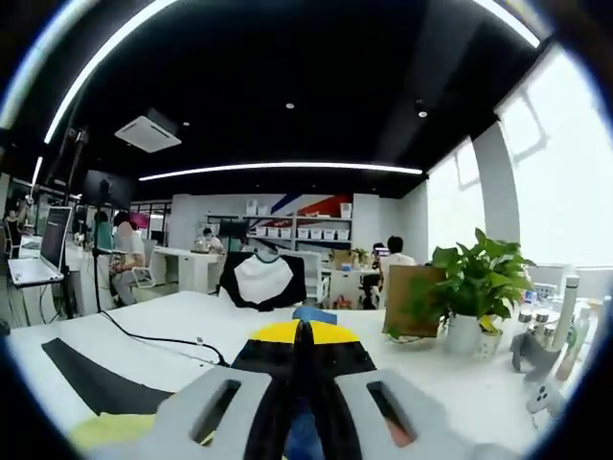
Comparing the point at (x=277, y=212) and the point at (x=392, y=159), the more distant object is the point at (x=277, y=212).
Measured point to point, the point at (x=344, y=288) and the point at (x=437, y=165) are 9.4 feet apart.
The camera sees the point at (x=233, y=242) at a depth of 12.6 feet.
